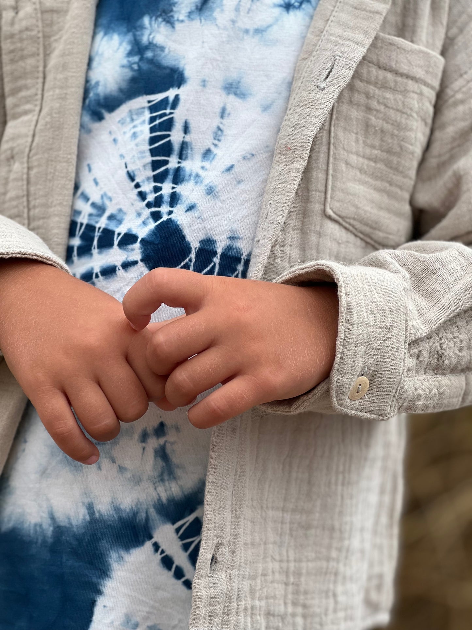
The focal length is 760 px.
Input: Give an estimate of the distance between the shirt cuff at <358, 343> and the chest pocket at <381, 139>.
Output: They're about 12.8 centimeters apart.
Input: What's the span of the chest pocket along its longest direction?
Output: close to 10.3 centimeters
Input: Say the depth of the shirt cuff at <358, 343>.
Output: 31.3 centimeters or so.
